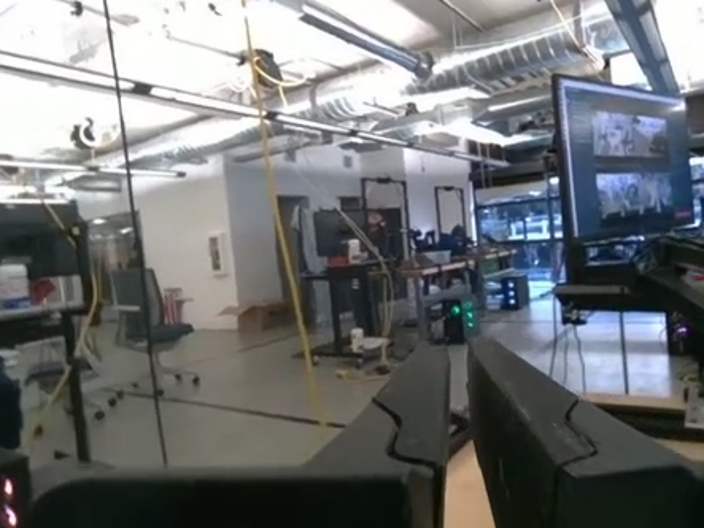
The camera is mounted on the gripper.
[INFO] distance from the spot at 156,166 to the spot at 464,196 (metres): 3.35
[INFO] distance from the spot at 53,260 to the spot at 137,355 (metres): 1.99
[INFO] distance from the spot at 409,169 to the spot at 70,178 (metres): 3.31
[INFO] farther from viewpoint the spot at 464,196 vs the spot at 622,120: spot at 464,196
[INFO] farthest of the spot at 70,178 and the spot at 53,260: spot at 70,178
